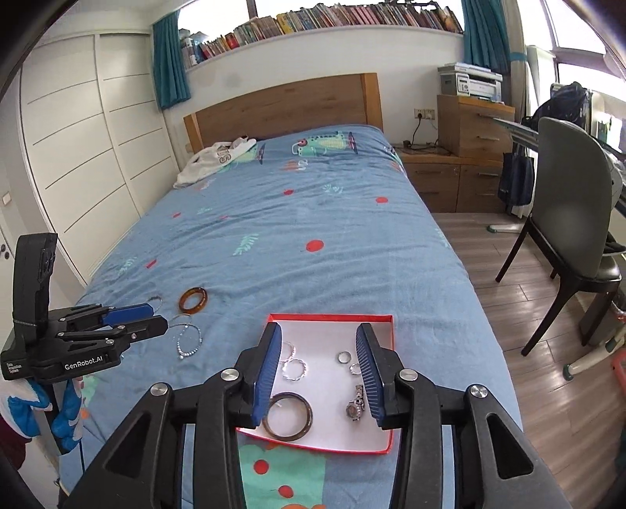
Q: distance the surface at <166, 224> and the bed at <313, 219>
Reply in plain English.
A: Roughly 689 mm.
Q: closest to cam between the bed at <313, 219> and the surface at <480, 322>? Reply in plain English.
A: The surface at <480, 322> is closer to the camera.
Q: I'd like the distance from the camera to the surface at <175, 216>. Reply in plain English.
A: Roughly 955 mm from the viewpoint.
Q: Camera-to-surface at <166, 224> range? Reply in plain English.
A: Close to 907 mm.
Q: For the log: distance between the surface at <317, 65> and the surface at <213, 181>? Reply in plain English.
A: Looks like 1126 mm.
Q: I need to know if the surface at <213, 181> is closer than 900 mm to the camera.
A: nope
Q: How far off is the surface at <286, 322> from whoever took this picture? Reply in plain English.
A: Maybe 401 mm.
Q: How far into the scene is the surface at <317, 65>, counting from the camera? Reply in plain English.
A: Roughly 1288 mm.
